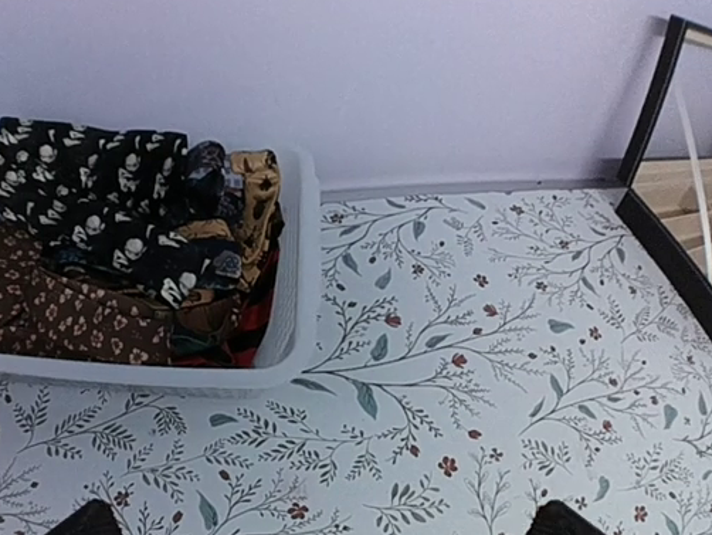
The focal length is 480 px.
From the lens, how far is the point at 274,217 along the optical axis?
18.01 inches

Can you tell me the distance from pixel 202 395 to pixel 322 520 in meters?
0.143

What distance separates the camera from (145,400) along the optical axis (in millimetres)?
373

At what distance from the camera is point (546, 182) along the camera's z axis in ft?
2.186

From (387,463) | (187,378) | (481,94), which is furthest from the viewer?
(481,94)

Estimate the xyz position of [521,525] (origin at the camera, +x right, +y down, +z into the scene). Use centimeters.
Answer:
(13.9, 20.9, 34.2)

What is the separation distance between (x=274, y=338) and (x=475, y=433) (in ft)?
0.628

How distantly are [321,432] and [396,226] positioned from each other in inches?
10.26

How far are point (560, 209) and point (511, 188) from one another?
0.075 meters

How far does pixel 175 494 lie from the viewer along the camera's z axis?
0.326 m

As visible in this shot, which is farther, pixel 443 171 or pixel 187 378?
pixel 443 171

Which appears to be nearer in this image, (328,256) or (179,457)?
(179,457)

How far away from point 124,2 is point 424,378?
0.435m

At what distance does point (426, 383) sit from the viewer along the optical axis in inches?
16.62

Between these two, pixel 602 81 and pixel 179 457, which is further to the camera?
pixel 602 81

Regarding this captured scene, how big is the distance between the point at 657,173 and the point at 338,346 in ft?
1.803

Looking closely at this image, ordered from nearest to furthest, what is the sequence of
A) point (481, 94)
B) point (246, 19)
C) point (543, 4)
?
point (246, 19)
point (543, 4)
point (481, 94)

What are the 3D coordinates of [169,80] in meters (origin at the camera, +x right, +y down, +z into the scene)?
(-0.180, -0.186, 0.426)

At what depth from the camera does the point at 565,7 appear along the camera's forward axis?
46.4cm

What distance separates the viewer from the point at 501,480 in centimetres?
36.8

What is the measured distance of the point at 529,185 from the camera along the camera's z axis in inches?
25.29

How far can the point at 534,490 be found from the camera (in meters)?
0.364

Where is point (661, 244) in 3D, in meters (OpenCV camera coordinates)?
(0.412, -0.034, 0.564)
